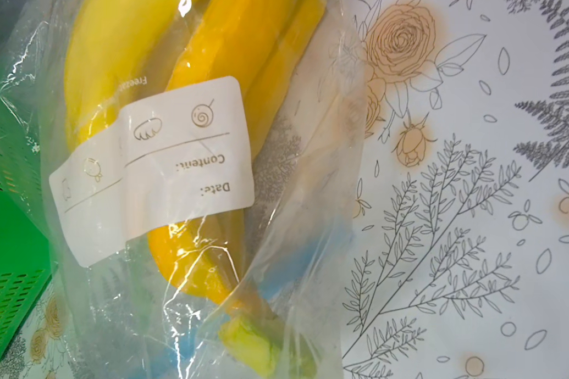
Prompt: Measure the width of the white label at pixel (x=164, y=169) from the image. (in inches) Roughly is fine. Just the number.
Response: 2

